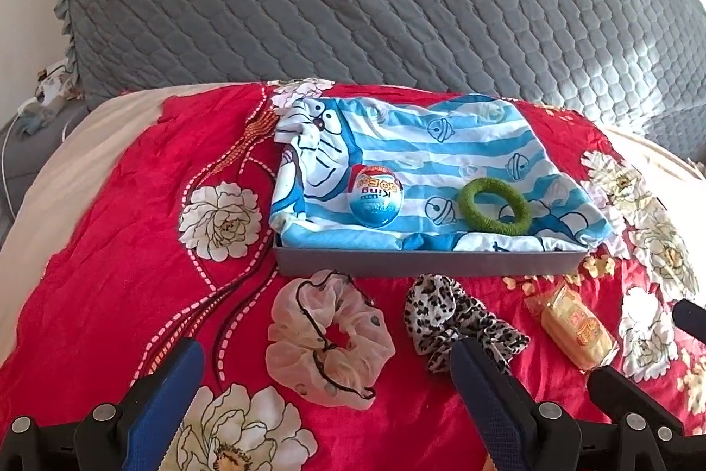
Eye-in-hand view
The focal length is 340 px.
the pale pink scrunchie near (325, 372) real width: 3.2 inches
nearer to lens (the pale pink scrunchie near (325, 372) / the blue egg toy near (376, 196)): The pale pink scrunchie
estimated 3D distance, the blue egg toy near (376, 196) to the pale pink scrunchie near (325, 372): 6.3 inches
